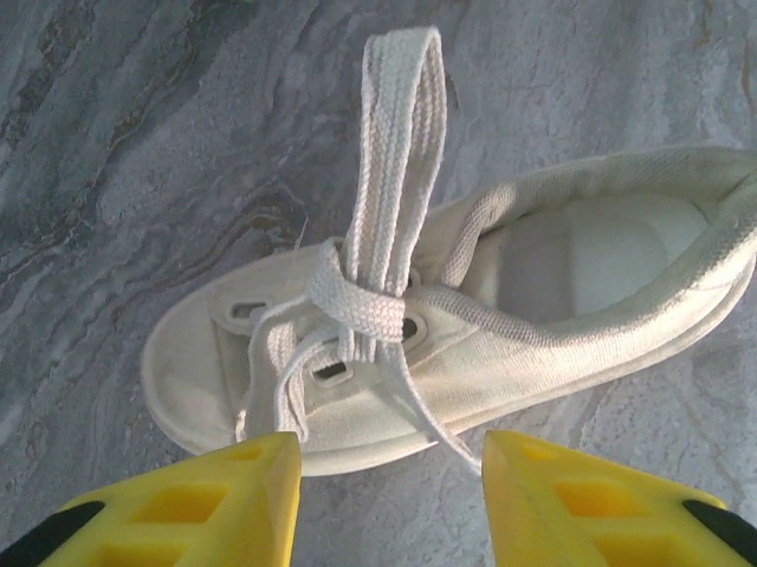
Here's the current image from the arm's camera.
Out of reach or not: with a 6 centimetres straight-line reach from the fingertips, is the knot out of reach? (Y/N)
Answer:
N
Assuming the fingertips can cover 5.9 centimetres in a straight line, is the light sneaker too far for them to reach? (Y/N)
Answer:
N
